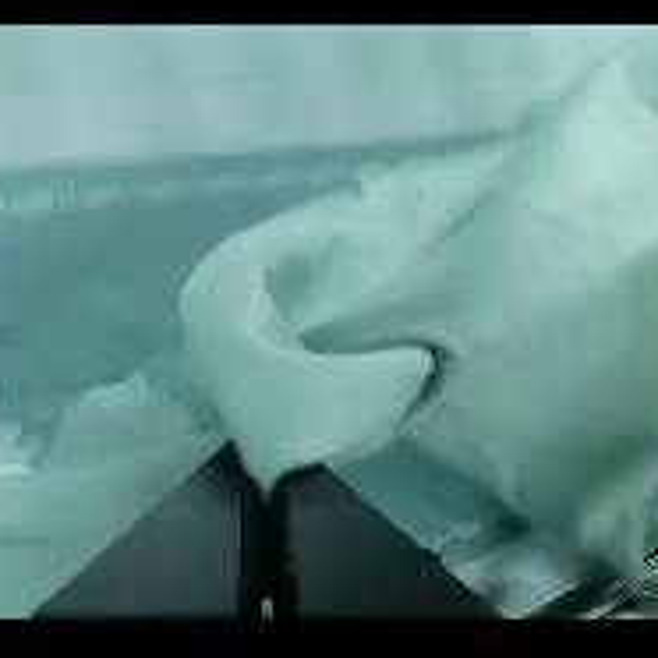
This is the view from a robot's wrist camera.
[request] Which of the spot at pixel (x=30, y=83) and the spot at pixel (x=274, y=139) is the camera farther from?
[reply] the spot at pixel (x=274, y=139)
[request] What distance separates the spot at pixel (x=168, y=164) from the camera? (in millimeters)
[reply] 441mm
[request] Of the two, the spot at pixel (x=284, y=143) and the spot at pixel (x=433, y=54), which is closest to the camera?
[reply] the spot at pixel (x=284, y=143)
